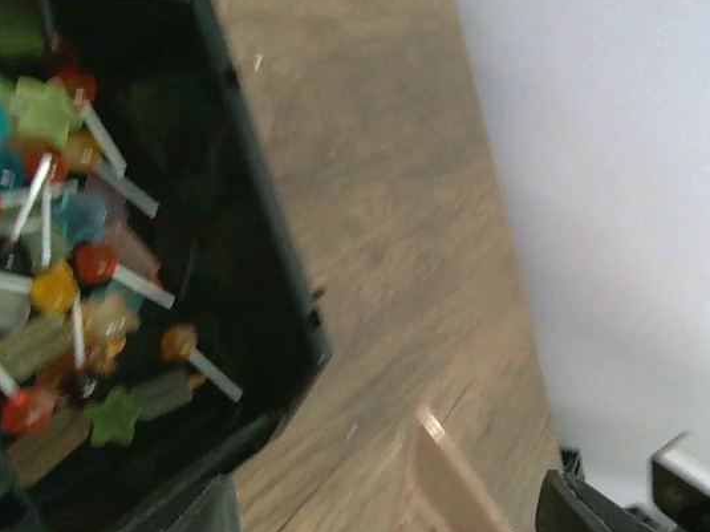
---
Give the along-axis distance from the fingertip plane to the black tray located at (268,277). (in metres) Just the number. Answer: 0.115
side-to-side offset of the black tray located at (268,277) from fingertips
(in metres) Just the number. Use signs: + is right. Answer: -0.046
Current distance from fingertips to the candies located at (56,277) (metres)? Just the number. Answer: 0.156
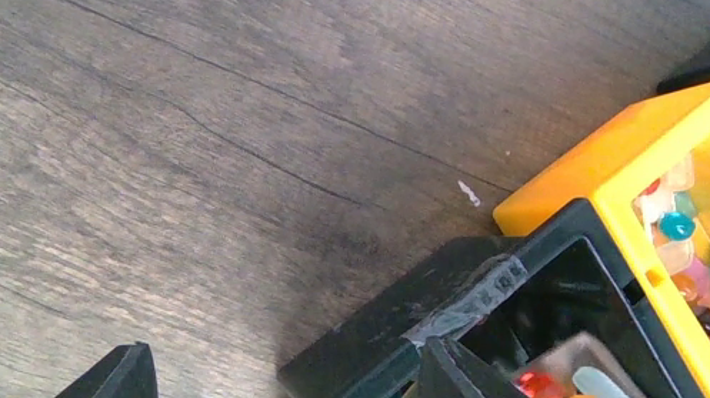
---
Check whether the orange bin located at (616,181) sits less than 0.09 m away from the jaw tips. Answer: No
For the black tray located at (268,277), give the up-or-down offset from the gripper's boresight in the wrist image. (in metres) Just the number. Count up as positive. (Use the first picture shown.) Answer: 0.001
